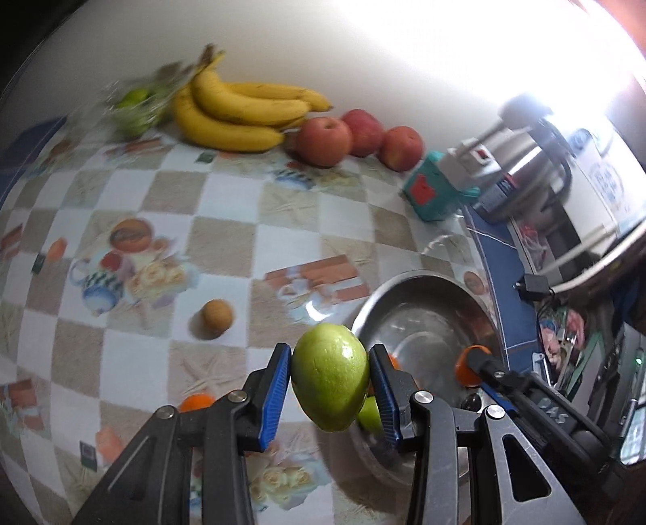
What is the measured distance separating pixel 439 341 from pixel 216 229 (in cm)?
27.4

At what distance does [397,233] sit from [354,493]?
0.993ft

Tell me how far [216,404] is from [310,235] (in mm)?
210

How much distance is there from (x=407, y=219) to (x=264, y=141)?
0.221 metres

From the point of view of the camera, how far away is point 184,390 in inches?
6.28

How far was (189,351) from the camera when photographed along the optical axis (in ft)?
0.570

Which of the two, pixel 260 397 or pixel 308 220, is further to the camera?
pixel 308 220

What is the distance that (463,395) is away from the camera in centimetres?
24.9

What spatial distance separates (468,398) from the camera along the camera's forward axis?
0.778ft

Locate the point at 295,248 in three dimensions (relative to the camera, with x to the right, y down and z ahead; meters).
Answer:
(-0.032, -0.036, 0.247)

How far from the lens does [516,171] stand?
350mm

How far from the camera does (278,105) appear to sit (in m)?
0.244

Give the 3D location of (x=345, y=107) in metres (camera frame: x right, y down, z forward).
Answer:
(0.031, -0.304, 0.346)

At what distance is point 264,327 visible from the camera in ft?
0.673

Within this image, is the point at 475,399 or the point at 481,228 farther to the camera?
the point at 481,228

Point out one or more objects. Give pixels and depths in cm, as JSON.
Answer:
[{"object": "teal box", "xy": [433, 189], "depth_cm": 30.6}, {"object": "small brown fruit", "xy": [217, 316], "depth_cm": 17.4}, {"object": "steel bowl", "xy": [423, 290], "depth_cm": 26.4}, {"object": "orange", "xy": [196, 402], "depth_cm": 13.6}, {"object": "green fruit", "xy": [328, 375], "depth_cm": 10.3}]

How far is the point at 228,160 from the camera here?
0.856ft
